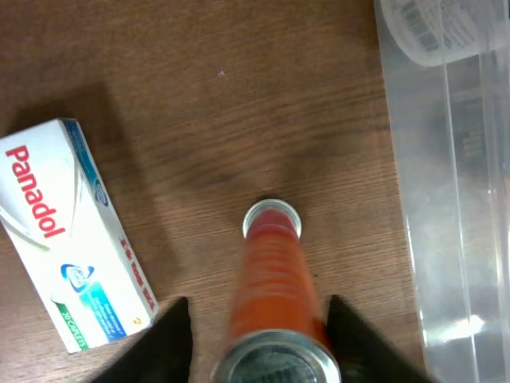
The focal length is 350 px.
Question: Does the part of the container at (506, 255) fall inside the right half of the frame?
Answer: yes

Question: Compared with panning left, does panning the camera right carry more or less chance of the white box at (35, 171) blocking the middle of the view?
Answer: less

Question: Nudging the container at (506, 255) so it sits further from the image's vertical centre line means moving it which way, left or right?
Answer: right

